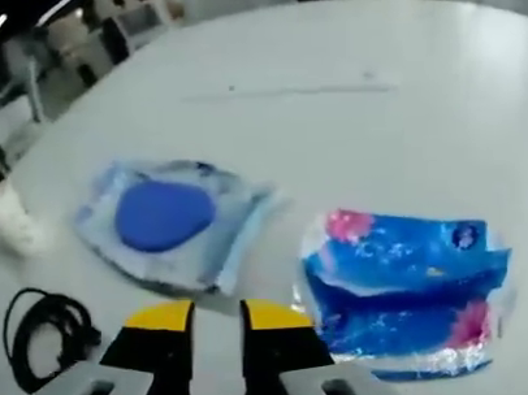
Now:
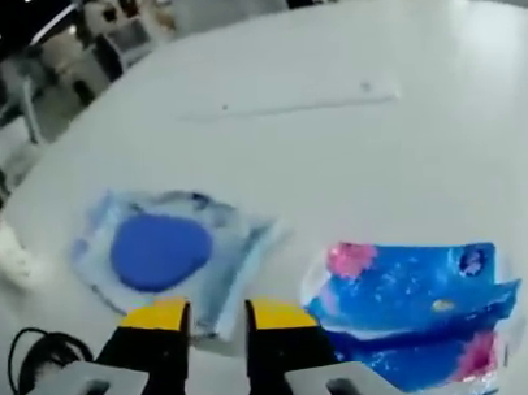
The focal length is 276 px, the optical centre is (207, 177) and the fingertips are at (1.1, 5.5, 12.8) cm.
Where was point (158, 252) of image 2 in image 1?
[161, 216]
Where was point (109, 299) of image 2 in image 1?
[111, 259]
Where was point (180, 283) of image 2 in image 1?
[182, 244]
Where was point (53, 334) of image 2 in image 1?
[53, 295]
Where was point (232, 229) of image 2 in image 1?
[235, 195]
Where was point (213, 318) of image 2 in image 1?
[214, 275]
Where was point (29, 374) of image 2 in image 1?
[24, 335]
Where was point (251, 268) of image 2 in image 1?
[252, 230]
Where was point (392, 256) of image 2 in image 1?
[388, 225]
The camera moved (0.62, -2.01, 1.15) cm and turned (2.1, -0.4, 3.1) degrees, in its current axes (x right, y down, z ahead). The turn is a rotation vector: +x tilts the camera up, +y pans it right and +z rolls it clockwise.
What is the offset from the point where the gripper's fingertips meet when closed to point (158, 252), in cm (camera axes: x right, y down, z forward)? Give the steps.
In image 1: (161, 216)
Lens distortion: too large to triangulate
Depth ≈ 22.9 cm
Right of the camera ≈ -4.3 cm
Down from the camera ≈ 6.5 cm
From the fingertips = (right, down, depth) − fingertips = (-4.3, 6.5, 22.9) − (1.1, 5.5, 12.8) = (-5.4, 1.0, 10.1) cm
Is that point where the fingertips would close? no
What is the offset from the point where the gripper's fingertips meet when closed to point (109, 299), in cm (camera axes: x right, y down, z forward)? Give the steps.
In image 1: (111, 259)
Lens distortion: too large to triangulate
Depth ≈ 20.8 cm
Right of the camera ≈ -8.3 cm
Down from the camera ≈ 10.4 cm
From the fingertips = (right, down, depth) − fingertips = (-8.3, 10.4, 20.8) − (1.1, 5.5, 12.8) = (-9.4, 4.9, 8.0) cm
Is that point where the fingertips would close? no
